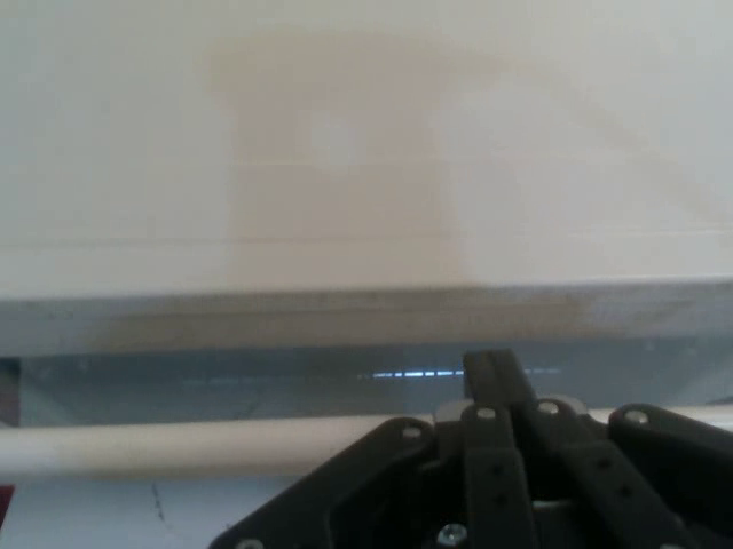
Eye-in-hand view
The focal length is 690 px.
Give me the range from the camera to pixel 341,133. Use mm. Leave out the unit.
274
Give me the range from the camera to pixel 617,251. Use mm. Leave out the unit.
254
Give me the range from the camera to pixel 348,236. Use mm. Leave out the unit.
255
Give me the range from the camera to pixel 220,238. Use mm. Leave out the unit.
253
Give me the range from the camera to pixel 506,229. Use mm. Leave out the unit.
257
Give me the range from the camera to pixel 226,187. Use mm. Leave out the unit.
263
